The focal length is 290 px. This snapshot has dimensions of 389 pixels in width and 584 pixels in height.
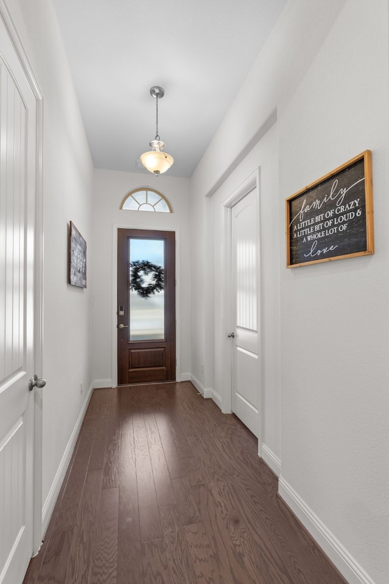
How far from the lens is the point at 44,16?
5.21 feet

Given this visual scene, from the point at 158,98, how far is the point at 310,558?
10.9ft

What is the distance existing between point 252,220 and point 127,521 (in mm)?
2276

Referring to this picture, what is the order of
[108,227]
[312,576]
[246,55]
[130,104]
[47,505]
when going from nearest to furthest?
[312,576] < [47,505] < [246,55] < [130,104] < [108,227]

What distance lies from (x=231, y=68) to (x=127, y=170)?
2.17 m

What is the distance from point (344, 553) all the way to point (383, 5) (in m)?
2.21

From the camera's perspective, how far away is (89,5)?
71.1 inches

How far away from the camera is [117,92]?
2572 mm

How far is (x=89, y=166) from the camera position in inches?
139

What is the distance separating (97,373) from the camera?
13.0ft

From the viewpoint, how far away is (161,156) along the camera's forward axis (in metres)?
2.64

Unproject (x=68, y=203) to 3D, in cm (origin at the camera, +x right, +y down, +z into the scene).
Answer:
(-98, -69, 228)

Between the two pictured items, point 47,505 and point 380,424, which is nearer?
point 380,424

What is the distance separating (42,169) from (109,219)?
2.62 meters

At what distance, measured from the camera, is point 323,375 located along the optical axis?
57.2 inches

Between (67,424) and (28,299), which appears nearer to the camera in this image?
(28,299)

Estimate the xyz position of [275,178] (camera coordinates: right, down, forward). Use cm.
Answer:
(57, -79, 205)

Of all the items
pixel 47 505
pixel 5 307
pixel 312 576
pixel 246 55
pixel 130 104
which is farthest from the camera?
pixel 130 104

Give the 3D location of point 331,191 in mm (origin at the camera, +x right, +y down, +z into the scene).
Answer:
(648, -474, 1393)

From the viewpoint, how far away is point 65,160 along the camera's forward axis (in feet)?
7.18

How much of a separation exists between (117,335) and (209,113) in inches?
113

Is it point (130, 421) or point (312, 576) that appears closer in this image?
point (312, 576)

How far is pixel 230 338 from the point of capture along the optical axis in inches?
121
